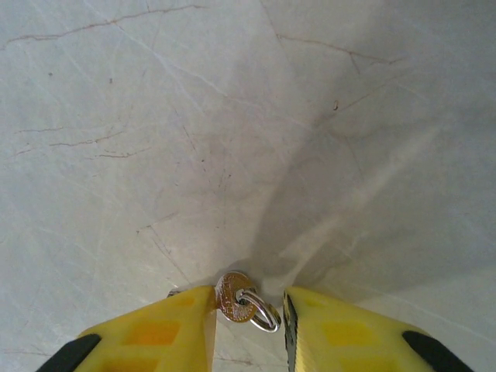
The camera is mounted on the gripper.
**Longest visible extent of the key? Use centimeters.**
approx. 2.1 centimetres

